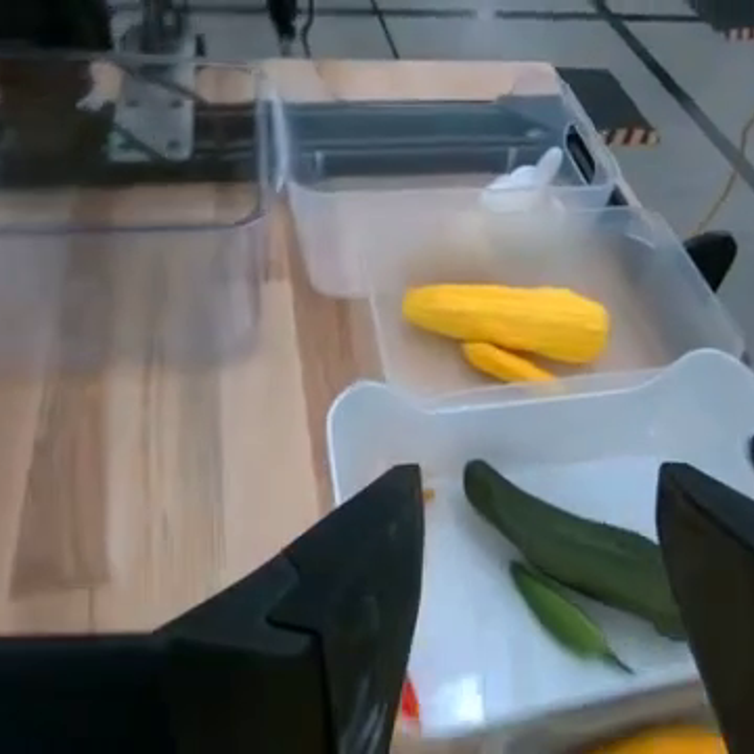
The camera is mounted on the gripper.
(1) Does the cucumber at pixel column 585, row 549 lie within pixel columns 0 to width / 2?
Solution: no
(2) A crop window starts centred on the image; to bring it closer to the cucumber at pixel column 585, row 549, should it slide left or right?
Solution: right
